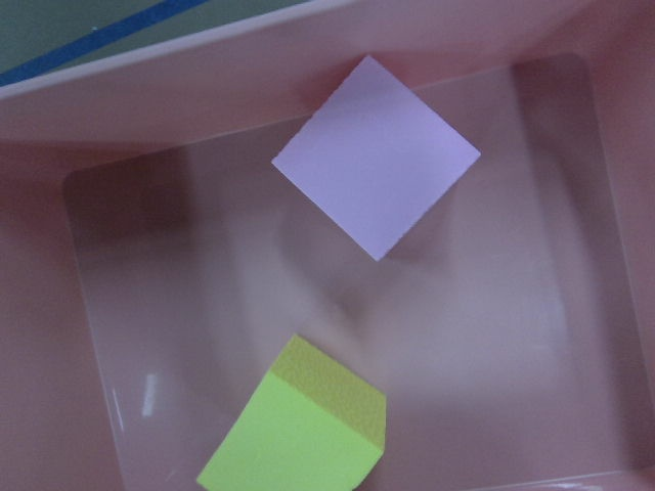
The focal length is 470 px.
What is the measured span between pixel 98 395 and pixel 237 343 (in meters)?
0.091

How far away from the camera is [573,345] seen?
0.246 m

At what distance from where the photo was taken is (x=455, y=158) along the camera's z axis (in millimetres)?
193

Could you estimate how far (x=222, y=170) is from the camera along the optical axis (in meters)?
0.269

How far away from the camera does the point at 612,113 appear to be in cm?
23.0

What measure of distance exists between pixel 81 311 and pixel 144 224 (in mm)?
65

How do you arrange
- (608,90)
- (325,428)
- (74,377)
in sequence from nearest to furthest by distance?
1. (325,428)
2. (608,90)
3. (74,377)

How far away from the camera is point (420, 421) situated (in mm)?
259

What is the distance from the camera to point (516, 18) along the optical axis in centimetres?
19.6

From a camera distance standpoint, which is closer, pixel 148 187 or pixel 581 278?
pixel 581 278

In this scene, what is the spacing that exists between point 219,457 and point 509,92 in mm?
228

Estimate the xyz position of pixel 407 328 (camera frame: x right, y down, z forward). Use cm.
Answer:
(4.4, 4.6, 25.8)

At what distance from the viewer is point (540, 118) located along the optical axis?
0.244m

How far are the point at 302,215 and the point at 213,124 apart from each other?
68 millimetres

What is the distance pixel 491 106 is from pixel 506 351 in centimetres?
12.9

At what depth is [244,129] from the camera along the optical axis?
0.873 feet

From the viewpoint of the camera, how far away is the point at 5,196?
244 millimetres

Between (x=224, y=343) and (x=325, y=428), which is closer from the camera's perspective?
(x=325, y=428)

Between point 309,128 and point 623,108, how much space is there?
0.148m

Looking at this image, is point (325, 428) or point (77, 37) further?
point (77, 37)

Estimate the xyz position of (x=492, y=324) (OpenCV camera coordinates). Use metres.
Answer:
(0.088, 0.043, 0.251)

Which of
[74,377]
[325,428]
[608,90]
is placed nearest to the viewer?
[325,428]

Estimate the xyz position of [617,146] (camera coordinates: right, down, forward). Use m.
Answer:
(0.143, -0.048, 0.232)
